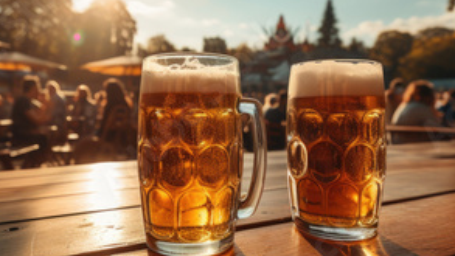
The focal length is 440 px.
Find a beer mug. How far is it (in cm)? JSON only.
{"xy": [194, 152], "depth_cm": 40.2}
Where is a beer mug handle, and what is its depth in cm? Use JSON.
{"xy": [257, 157], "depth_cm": 41.0}
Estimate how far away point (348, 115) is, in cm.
43.4
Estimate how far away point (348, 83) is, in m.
0.438
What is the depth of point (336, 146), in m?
0.433
